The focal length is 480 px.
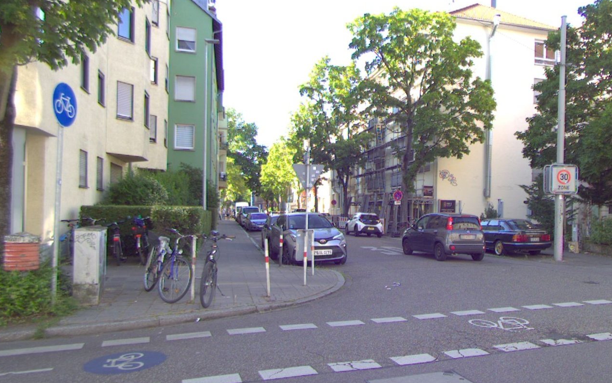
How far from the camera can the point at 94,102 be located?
53.8ft

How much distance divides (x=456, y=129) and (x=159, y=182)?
17697 millimetres

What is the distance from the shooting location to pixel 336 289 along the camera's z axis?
920 cm

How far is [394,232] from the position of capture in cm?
2973

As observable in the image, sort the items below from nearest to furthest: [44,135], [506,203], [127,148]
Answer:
[44,135]
[127,148]
[506,203]

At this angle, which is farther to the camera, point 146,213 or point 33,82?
point 146,213

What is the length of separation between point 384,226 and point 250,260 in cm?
2330

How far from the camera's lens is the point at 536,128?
20801 millimetres

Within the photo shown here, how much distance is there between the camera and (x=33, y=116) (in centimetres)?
1061

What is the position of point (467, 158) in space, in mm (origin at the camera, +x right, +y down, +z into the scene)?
(11366, -2257, 32363)

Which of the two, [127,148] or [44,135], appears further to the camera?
[127,148]

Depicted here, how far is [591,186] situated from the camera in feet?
82.8

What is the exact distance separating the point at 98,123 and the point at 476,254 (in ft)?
43.2

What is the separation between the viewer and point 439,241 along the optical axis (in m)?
14.5

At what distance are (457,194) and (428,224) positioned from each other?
1810 cm

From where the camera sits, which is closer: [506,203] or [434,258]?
[434,258]

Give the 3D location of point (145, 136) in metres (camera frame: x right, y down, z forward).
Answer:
(-6.27, -2.07, 19.80)

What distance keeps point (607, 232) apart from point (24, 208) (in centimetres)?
1807

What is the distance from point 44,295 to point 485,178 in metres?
30.2

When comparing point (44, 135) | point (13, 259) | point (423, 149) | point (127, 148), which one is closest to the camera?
point (13, 259)

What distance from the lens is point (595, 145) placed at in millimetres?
16013

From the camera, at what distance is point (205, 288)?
8396 millimetres

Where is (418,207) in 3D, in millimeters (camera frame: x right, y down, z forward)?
(8498, 1172, 35077)
